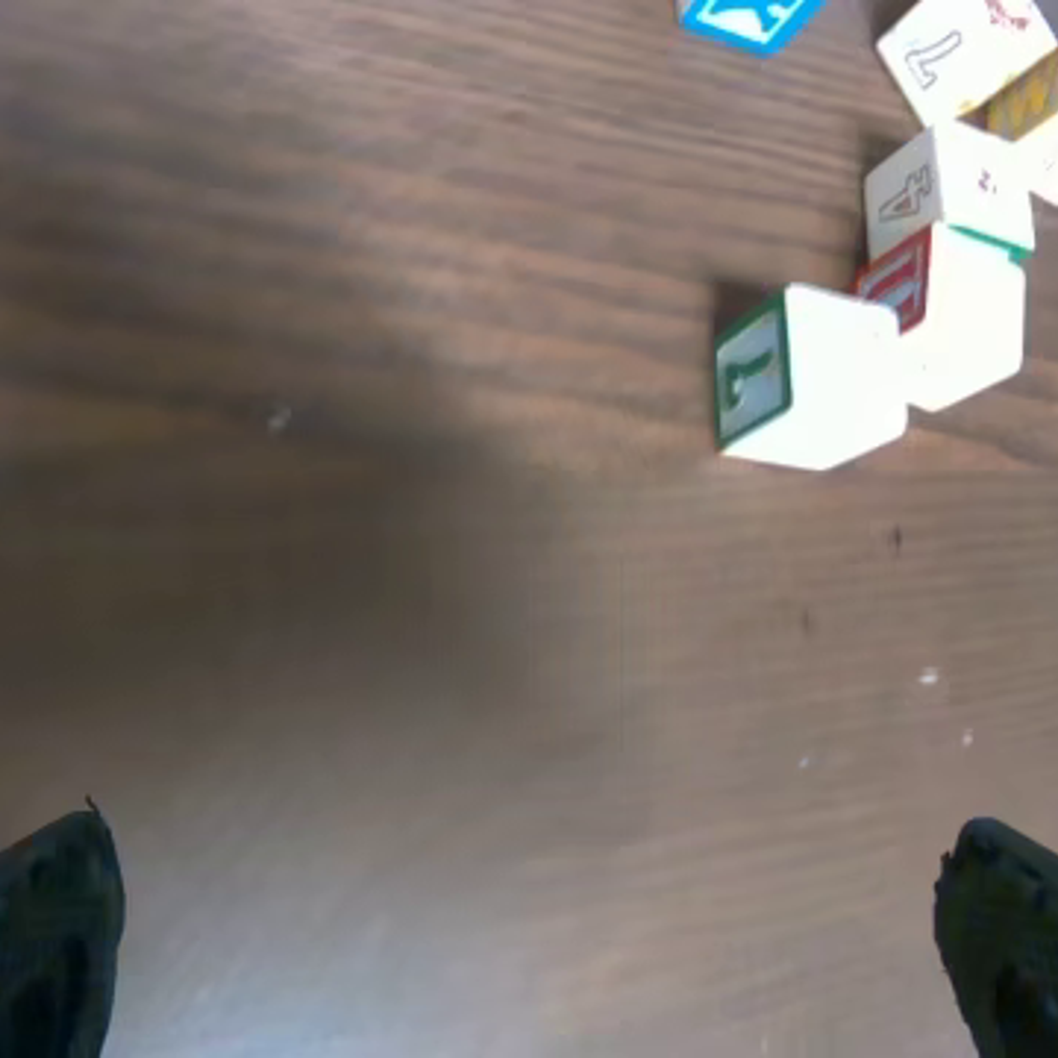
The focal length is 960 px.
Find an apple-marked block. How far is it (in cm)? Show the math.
Pixel: (947, 280)
Endpoints: (919, 234), (989, 387)
Size in the image = sqrt((989 - 919)^2 + (387 - 234)^2) = 168 px
Actual size: about 4.1 cm
Depth = focal length * actual size / size in the image = 960 * 4.1 / 168 = 23.4 cm
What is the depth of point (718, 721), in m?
0.208
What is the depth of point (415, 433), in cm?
19.4
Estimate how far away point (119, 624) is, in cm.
16.4
